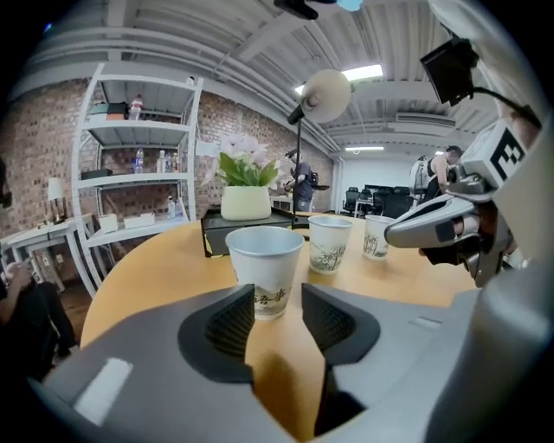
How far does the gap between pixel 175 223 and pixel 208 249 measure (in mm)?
1023

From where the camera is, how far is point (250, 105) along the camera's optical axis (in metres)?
1.788

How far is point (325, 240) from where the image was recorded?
0.186 metres

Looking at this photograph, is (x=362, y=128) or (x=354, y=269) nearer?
(x=354, y=269)

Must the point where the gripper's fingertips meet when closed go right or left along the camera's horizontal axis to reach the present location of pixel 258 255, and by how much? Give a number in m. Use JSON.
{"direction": "left", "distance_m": 0.021}

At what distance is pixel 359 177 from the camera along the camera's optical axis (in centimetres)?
419.1

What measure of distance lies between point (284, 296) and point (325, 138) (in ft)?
13.964

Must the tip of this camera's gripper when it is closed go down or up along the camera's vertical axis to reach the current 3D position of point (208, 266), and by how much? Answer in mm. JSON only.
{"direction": "down", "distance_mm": 27}

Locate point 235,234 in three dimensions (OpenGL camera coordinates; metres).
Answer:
(-0.045, -0.015, -0.147)

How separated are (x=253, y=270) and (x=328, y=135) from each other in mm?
4147

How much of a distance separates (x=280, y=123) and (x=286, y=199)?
1682 mm

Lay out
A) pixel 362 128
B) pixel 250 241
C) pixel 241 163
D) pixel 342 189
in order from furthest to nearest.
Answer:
1. pixel 342 189
2. pixel 362 128
3. pixel 241 163
4. pixel 250 241

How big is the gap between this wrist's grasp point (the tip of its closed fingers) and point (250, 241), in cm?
7.1

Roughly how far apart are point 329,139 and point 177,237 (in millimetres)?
4236

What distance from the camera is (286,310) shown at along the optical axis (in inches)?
5.41

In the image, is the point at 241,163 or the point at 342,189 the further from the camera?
the point at 342,189

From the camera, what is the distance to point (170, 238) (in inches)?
12.81

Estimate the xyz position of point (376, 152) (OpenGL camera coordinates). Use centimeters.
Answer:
(344.3, 234.3, -343.9)

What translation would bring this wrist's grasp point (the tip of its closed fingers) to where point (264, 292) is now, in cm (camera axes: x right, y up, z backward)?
(-1.8, -1.3, -0.2)

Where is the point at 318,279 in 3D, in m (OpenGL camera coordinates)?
(0.068, -0.091, -0.191)

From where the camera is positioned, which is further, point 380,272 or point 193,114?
point 193,114

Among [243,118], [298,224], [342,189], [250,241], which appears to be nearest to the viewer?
[250,241]

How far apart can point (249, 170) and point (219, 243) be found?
166 millimetres

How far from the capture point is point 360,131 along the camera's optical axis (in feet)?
8.871

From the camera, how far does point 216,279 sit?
0.606ft

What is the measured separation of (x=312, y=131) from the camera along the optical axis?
2.890m

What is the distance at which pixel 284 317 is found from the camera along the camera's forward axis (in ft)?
0.414
